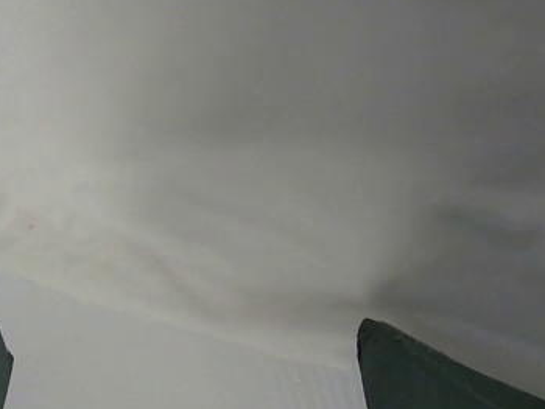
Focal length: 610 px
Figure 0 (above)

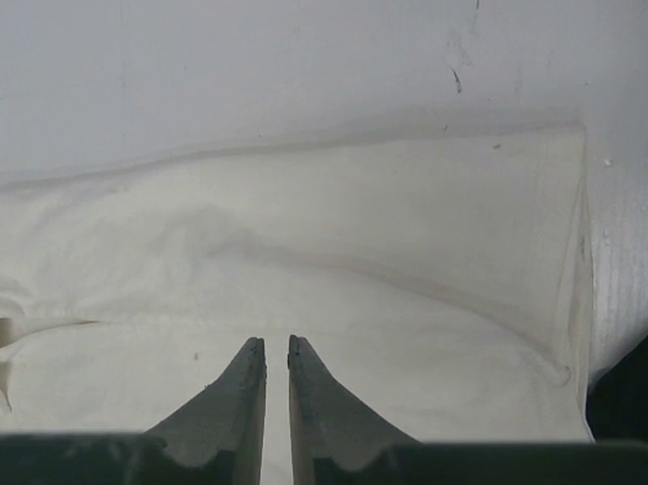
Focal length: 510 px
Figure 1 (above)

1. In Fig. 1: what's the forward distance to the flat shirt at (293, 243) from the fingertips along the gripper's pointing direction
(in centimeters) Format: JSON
{"estimate_cm": 12.9}
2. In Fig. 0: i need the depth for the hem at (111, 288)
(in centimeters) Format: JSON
{"estimate_cm": 22.4}
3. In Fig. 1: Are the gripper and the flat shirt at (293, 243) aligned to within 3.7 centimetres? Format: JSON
{"estimate": false}
